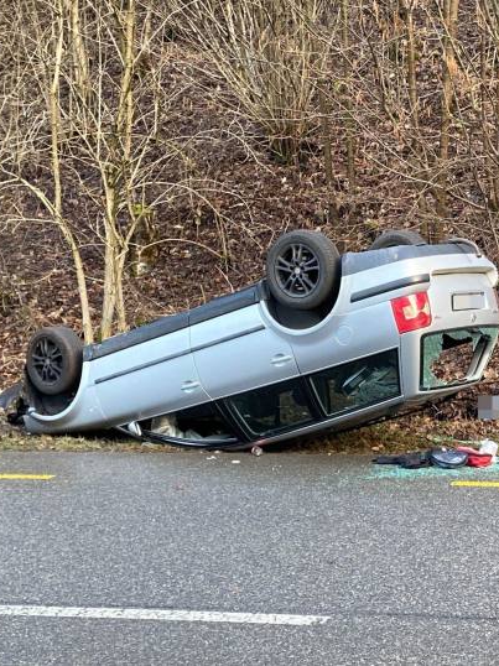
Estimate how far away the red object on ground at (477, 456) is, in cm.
802.3
